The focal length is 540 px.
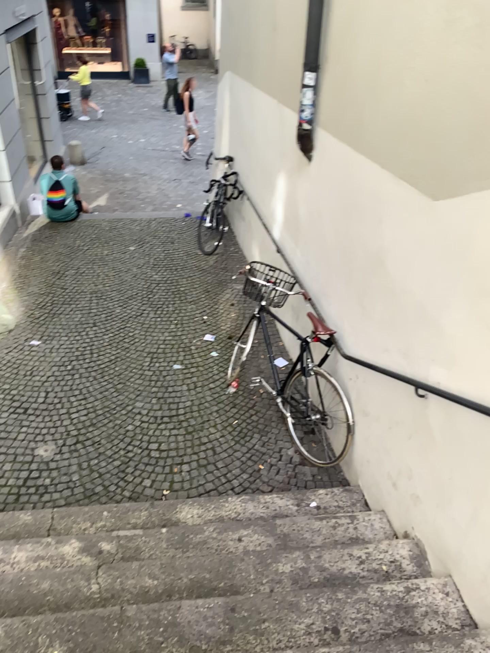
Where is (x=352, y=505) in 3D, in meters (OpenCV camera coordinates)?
(0.63, 1.07, 3.12)

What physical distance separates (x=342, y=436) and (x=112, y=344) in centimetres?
236

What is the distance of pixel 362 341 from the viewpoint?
3.32 meters

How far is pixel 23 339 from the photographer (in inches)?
195

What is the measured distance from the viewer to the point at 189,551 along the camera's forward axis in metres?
2.68

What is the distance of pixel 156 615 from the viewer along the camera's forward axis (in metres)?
2.15

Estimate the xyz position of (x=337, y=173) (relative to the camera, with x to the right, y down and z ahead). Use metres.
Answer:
(0.62, -0.98, 3.62)

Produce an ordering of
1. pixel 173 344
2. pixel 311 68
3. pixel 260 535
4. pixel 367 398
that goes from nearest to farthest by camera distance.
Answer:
pixel 260 535 < pixel 367 398 < pixel 311 68 < pixel 173 344

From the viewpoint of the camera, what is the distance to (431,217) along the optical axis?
244cm

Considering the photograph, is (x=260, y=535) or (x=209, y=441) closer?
(x=260, y=535)

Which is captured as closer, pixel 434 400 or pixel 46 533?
pixel 434 400

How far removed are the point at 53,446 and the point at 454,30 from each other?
3.40m

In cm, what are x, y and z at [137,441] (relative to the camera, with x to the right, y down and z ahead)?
(-76, 88, 388)

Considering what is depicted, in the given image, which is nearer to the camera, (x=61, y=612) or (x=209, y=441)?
(x=61, y=612)

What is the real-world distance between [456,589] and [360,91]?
8.60ft

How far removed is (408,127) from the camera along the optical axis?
258 cm

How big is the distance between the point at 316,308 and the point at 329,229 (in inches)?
27.4

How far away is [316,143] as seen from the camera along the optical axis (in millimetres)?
4020

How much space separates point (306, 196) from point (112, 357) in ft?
7.11

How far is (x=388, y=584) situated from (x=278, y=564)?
50 cm

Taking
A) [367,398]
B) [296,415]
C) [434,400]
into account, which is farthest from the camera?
[296,415]

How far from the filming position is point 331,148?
3.69 metres

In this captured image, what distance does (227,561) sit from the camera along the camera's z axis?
8.42 feet
